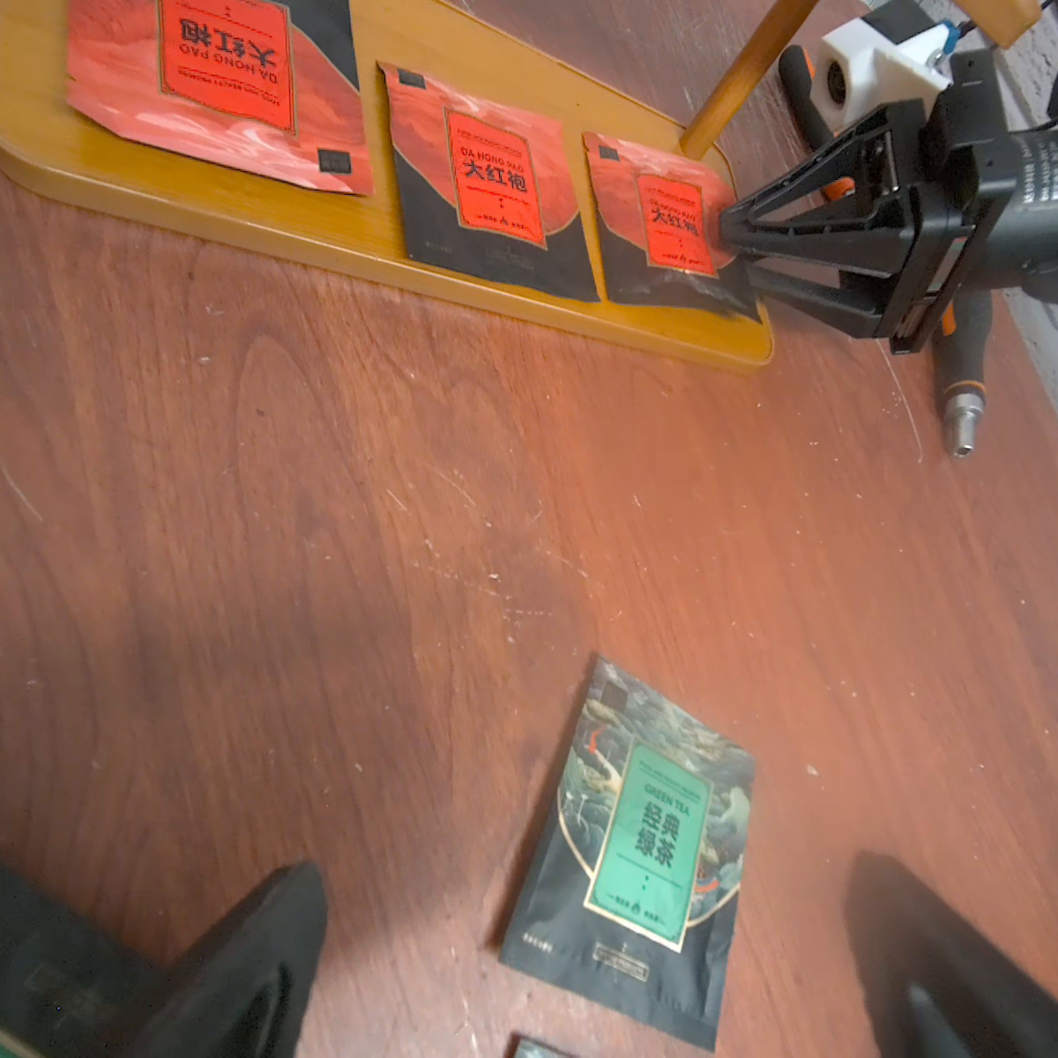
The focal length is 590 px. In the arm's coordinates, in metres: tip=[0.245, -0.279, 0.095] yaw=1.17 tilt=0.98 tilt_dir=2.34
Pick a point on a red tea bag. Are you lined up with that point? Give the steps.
Red tea bag: at (224, 82)
Spot straight below the gripper: (432, 853)
Offset right in the picture: about -0.094 m
Offset up in the picture: about 0.208 m
Picture right, in the arm's axes = (cos(yaw), sin(yaw)) = (cos(1.17), sin(1.17)) = (0.390, 0.921)
Picture up, in the arm's axes = (-sin(yaw), cos(yaw)) = (-0.921, 0.390)
Move = offset right * picture right + offset up * picture up = -0.094 * (0.390, 0.921) + 0.208 * (-0.921, 0.390) = (-0.228, -0.005) m
Target = tip + move = (0.245, -0.279) + (-0.228, -0.005) = (0.017, -0.284) m
Length of the move = sqrt((-0.228)^2 + (-0.005)^2) = 0.228 m
Lined up (within 0.02 m)? 0.228 >= 0.02, so no
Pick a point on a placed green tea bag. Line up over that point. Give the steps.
Placed green tea bag: at (623, 920)
Spot straight below the gripper: (432, 853)
Offset right in the picture: about 0.062 m
Offset up in the picture: about -0.020 m
Picture right, in the arm's axes = (cos(yaw), sin(yaw)) = (cos(1.17), sin(1.17)) = (0.390, 0.921)
Picture up, in the arm's axes = (-sin(yaw), cos(yaw)) = (-0.921, 0.390)
Move = offset right * picture right + offset up * picture up = 0.062 * (0.390, 0.921) + (-0.020) * (-0.921, 0.390) = (0.043, 0.049) m
Target = tip + move = (0.245, -0.279) + (0.043, 0.049) = (0.288, -0.230) m
Length of the move = sqrt(0.043^2 + 0.049^2) = 0.065 m
Lined up before moving (within 0.02 m)? 0.065 >= 0.02, so no
